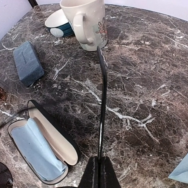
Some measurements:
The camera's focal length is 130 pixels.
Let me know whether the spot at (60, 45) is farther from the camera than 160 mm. Yes.
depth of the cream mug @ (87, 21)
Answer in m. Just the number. 0.241
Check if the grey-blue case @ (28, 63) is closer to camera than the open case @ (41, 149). No.
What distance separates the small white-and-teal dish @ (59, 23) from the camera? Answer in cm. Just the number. 33.4
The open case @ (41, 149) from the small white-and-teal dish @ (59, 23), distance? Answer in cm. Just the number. 32.0
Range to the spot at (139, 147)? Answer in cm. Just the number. 21.5
